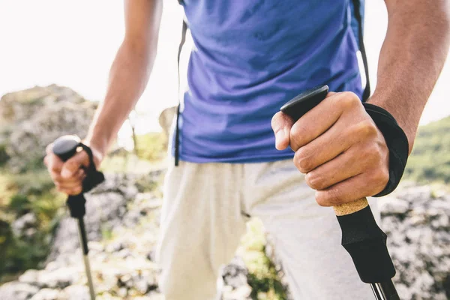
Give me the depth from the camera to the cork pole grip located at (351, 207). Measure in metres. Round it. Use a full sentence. The range from the camera to the cork pole grip located at (351, 207) is 0.37 metres.
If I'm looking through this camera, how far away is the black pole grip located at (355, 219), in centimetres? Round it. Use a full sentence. The black pole grip located at (355, 219) appears at a camera distance of 37 centimetres.
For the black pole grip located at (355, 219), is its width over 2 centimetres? Yes.
